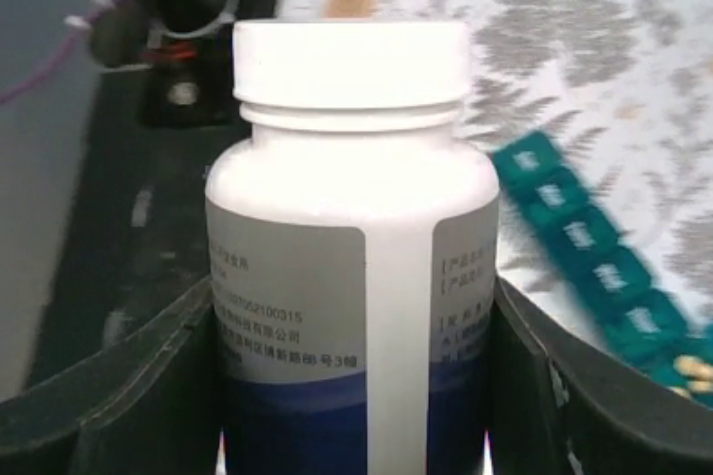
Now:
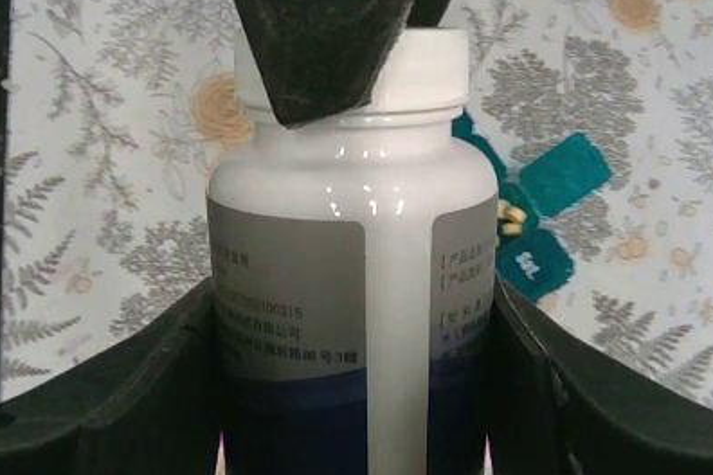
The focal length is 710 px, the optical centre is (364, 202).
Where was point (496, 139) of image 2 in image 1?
[678, 293]
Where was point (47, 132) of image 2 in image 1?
hidden
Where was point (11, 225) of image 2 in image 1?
hidden
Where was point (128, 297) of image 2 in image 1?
hidden
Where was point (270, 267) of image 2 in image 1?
moved
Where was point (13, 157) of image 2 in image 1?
hidden
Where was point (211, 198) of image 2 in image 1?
moved
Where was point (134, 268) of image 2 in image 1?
hidden
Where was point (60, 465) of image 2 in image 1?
on the gripper
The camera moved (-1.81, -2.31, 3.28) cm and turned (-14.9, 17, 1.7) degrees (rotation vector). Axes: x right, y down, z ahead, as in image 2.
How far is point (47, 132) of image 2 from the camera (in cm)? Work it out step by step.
Match in image 1: hidden, so can't triangulate
Depth: about 36.3 cm
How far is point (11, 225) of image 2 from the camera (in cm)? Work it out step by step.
Match in image 1: hidden, so can't triangulate
Depth: about 35.0 cm
